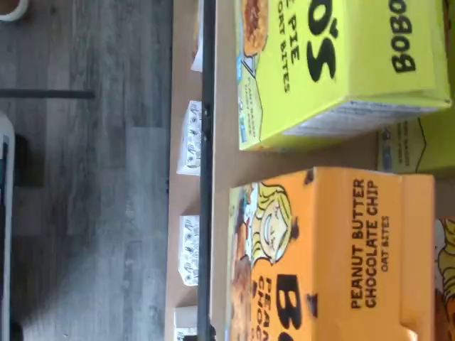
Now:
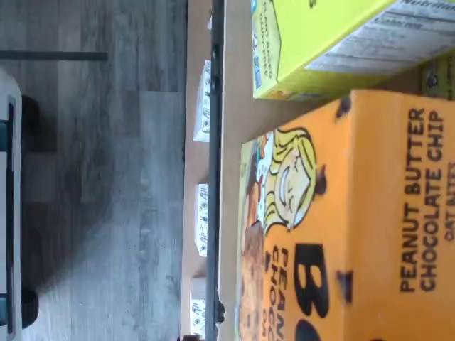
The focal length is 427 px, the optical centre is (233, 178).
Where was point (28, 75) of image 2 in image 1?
[17, 112]
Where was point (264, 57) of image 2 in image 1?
[248, 119]
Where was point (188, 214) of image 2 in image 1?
[172, 245]
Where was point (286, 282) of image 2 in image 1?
[270, 304]
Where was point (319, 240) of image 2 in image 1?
[294, 272]
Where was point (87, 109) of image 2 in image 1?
[74, 144]
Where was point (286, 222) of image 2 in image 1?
[270, 258]
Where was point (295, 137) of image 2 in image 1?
[275, 192]
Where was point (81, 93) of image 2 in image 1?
[69, 129]
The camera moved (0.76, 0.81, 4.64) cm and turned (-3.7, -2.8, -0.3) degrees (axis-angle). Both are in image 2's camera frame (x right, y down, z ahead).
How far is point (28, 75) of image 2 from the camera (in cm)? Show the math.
Match in image 1: (17, 112)
Lens distortion: small
With the camera's turn undone = (17, 112) rotated by (3.7, 2.8, 0.3) degrees = (41, 84)
Parallax in x = 41 - 28 = 13 px
Pixels from centre = 41 - 233 = -192 px
Depth = (focal length · move right - pixels from centre · move ahead) / parallax = (427 · 0.76 - (-192) · 4.64) / 13 = (324.52 - (-890.88)) / 13 = 1215.4 / 13 = 93.5 cm
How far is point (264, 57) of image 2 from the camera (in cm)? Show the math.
Match in image 1: (248, 119)
Lens distortion: small
With the camera's turn undone = (248, 119) rotated by (3.7, 2.8, 0.3) degrees = (270, 91)
Parallax in y = 91 - 57 = 34 px
Pixels from centre = 91 - 178 = -87 px
Depth = (focal length · move down - pixels from centre · move ahead) / parallax = (427 · 0.81 - (-87) · 4.64) / 34 = (345.87 - (-403.68)) / 34 = 749.55 / 34 = 22.0 cm
